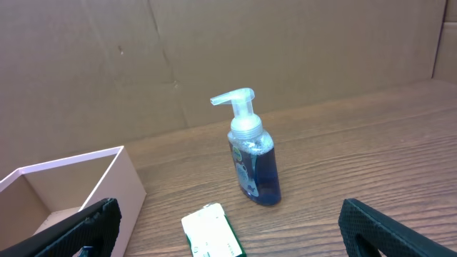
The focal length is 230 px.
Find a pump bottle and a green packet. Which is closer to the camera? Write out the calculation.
Pump bottle: pixel (250, 138), depth ≈ 30.3 cm
Green packet: pixel (213, 241), depth ≈ 26.6 cm
Depths: 26.6 < 30.3
Answer: green packet
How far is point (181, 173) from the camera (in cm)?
46.0
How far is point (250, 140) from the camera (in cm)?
30.4
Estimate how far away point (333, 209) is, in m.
0.307
